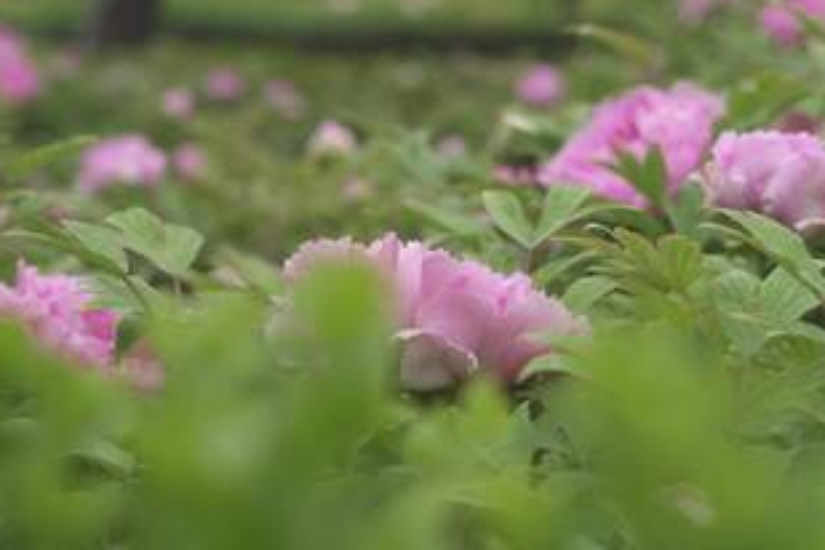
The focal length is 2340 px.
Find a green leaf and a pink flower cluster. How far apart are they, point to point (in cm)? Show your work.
Green leaf: at (780, 246), depth ≈ 140.4 cm
Pink flower cluster: at (452, 311), depth ≈ 136.3 cm
Gap across the image ≈ 19.6 cm
Depth gap = 140.4 - 136.3 = 4.1 cm
Total distance = √(gap across the image² + depth gap²) = √(19.6² + 4.1²) = 20.0 cm
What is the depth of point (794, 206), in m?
1.490
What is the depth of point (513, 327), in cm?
137.0
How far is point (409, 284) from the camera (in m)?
1.370
